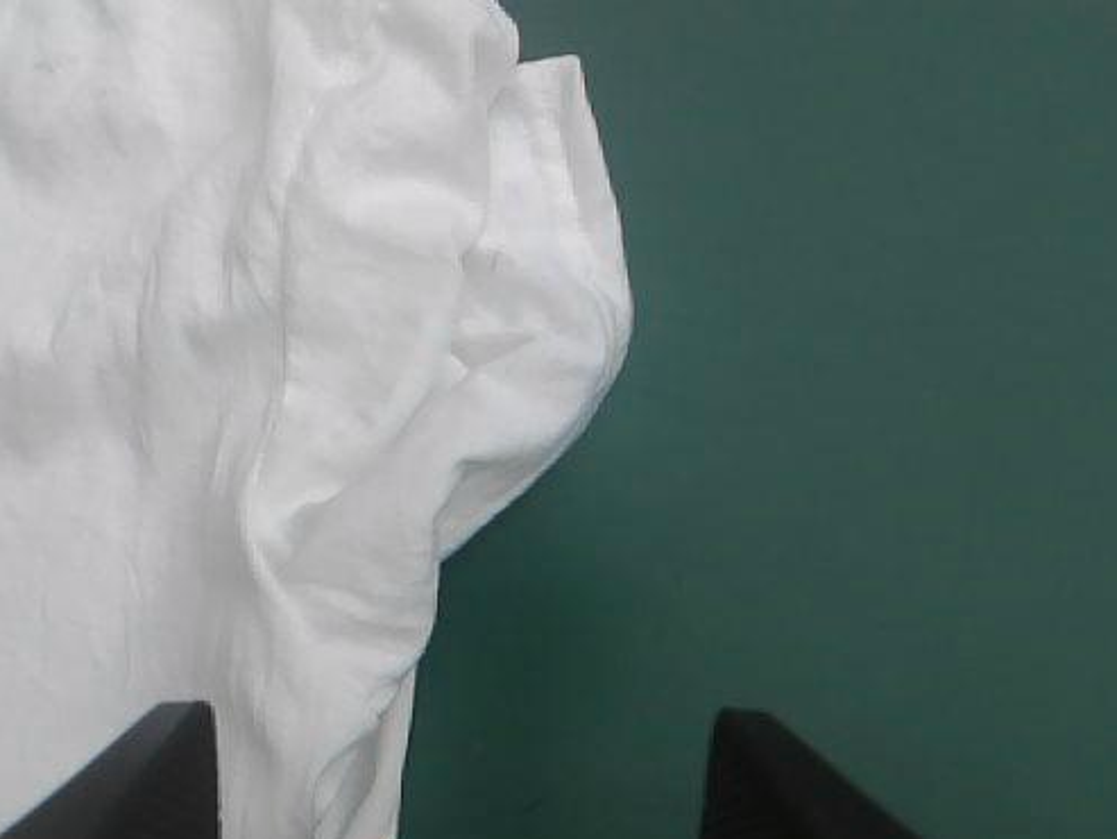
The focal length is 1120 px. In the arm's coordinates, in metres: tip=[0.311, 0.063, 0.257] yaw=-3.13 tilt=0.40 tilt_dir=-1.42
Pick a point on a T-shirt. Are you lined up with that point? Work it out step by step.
T-shirt: pixel (157, 323)
Spot straight below the gripper: (486, 631)
Error right in the image ≈ -0.086 m
Error up in the image ≈ 0.078 m
Image right, in the arm's axes = (cos(yaw), sin(yaw)) = (cos(-3.13), sin(-3.13)) = (-1.000, -0.012)
Image up, in the arm's axes = (-sin(yaw), cos(yaw)) = (0.012, -1.000)
Move = error right × image right + error up × image up = -0.086 × (-1.000, -0.012) + 0.078 × (0.012, -1.000) = (0.087, -0.077) m
New position = tip + move = (0.311, 0.063) + (0.087, -0.077) = (0.398, -0.014) m
Distance to move = √(0.087² + (-0.077)²) = 0.116 m
Lined up (within 0.02 m)? 0.116 ≥ 0.02, so no
